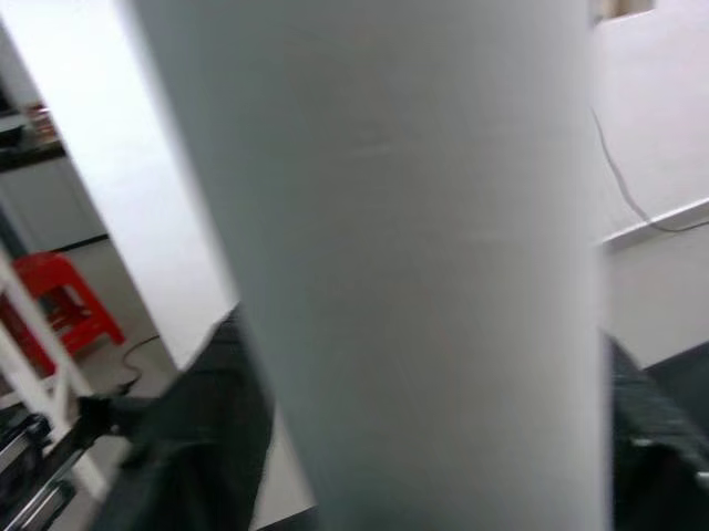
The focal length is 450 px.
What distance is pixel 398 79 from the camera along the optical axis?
4.6 cm

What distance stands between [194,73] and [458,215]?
0.108 ft

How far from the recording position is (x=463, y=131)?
4.9cm

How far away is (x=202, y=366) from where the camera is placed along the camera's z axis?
7.3 cm

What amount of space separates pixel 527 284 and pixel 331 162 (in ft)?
0.088

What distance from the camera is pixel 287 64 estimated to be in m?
0.045

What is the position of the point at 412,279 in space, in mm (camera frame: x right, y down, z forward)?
(6, 2, 52)

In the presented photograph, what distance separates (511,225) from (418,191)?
0.011 m

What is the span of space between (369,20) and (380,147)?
0.040ft

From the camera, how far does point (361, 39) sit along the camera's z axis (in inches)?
1.74

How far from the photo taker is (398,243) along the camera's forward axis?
0.051 m

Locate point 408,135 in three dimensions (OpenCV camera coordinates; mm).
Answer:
(5, -13, 48)

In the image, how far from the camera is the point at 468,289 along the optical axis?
0.172ft

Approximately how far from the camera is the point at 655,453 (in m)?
0.060

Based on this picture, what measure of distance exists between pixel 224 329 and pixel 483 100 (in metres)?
0.060

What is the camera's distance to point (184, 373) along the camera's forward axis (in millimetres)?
72

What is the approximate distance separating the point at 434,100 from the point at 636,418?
51 millimetres

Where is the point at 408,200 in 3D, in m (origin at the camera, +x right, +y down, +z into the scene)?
(0.005, -0.006, 0.050)
